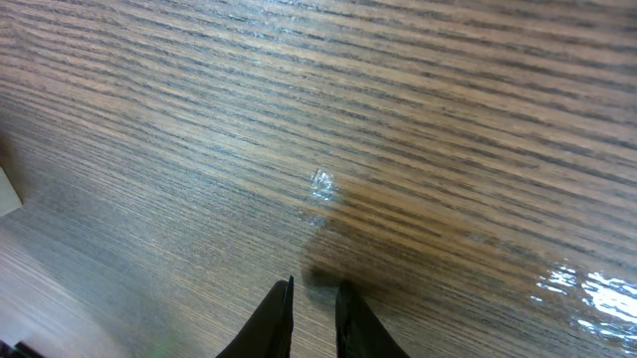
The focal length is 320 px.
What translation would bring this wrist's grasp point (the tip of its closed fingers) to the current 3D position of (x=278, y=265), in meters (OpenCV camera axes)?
(-0.012, -0.007, 0.007)

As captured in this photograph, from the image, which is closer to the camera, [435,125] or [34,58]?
[435,125]

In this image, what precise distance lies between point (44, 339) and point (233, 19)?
0.385m

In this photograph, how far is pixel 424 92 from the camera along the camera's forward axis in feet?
0.193

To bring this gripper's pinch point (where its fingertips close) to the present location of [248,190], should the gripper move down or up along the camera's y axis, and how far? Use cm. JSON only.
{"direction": "up", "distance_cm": 3.1}

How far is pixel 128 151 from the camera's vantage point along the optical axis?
10.3 cm

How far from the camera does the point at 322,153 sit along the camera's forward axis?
0.074 m

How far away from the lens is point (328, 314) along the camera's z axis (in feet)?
0.342

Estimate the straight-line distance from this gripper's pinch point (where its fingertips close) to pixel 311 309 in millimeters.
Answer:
15

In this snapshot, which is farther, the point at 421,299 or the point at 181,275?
the point at 181,275

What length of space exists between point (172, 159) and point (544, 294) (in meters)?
0.102

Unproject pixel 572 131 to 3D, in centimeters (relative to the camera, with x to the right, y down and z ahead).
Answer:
(4.2, -0.8, 5.3)

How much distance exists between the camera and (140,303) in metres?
0.164

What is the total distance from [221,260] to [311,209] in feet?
0.156

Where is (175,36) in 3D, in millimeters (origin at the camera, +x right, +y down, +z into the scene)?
(-32, -33, 74)

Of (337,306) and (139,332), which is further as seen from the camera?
(139,332)

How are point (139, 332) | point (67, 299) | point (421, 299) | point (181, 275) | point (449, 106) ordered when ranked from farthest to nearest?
1. point (67, 299)
2. point (139, 332)
3. point (181, 275)
4. point (421, 299)
5. point (449, 106)

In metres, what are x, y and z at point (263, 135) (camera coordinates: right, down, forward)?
(-0.013, -0.010, 0.078)

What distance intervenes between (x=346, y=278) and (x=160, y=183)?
0.218 feet

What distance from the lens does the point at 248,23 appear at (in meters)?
0.066

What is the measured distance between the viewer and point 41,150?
125mm

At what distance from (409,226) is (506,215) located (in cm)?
2.0

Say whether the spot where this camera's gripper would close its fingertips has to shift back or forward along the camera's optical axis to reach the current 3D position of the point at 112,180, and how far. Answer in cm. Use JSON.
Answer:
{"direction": "forward", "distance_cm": 2.1}

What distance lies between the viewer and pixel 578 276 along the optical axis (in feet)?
0.212

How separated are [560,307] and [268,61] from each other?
83 millimetres

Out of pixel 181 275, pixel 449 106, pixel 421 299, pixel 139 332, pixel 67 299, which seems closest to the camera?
pixel 449 106

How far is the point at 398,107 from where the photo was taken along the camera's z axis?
0.062m
